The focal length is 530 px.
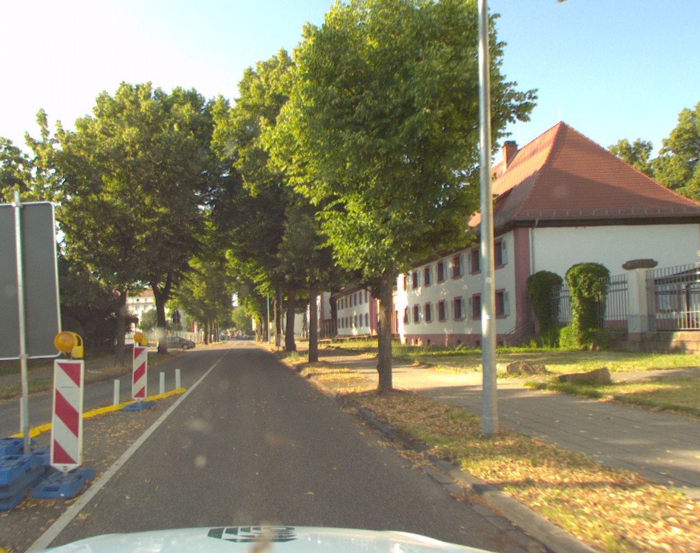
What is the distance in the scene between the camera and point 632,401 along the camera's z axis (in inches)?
379

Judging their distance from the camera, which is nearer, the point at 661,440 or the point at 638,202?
the point at 661,440

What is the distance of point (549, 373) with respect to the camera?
1497cm

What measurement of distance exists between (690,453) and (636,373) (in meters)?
9.21

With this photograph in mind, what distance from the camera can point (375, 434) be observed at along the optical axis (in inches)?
315

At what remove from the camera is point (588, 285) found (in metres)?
26.1

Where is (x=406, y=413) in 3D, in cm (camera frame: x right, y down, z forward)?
(88, 232, 929)

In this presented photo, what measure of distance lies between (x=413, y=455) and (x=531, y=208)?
2814 centimetres

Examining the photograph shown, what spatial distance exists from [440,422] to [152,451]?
4293 mm

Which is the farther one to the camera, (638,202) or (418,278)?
(418,278)

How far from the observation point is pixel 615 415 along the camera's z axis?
28.3ft

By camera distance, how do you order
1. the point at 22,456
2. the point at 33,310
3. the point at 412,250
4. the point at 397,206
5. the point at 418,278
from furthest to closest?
the point at 418,278
the point at 412,250
the point at 397,206
the point at 33,310
the point at 22,456

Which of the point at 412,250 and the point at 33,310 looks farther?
the point at 412,250

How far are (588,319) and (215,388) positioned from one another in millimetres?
18302

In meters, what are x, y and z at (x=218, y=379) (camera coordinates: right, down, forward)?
(-4.43, 3.37, 16.97)

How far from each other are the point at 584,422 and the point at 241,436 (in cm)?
486

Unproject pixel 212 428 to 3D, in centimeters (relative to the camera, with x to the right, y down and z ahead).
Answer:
(-225, 241, 817)

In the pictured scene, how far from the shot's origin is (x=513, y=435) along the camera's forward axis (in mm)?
7252

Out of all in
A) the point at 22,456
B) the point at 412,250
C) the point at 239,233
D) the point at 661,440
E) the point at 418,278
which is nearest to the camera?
the point at 22,456

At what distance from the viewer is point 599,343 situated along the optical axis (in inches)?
1000

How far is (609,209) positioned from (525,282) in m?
6.11

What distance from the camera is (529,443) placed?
676 cm

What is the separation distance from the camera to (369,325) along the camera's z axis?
6651 cm
